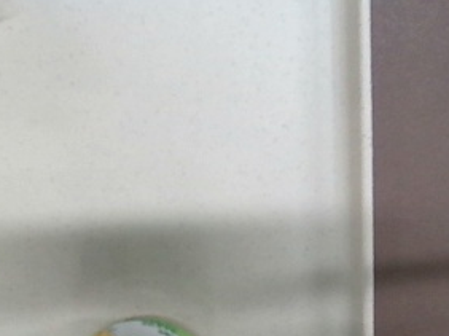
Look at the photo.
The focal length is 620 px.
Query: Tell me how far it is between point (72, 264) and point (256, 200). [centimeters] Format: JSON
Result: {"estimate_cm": 7.0}
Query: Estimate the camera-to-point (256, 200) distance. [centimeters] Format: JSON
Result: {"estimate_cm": 21.5}
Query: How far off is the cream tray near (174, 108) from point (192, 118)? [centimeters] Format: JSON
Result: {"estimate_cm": 0.7}
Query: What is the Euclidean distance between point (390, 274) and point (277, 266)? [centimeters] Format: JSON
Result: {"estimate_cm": 4.0}
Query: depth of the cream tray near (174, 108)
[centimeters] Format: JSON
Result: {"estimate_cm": 21.3}
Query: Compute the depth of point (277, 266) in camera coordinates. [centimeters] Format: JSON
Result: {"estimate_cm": 21.6}
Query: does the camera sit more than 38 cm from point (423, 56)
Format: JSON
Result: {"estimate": false}
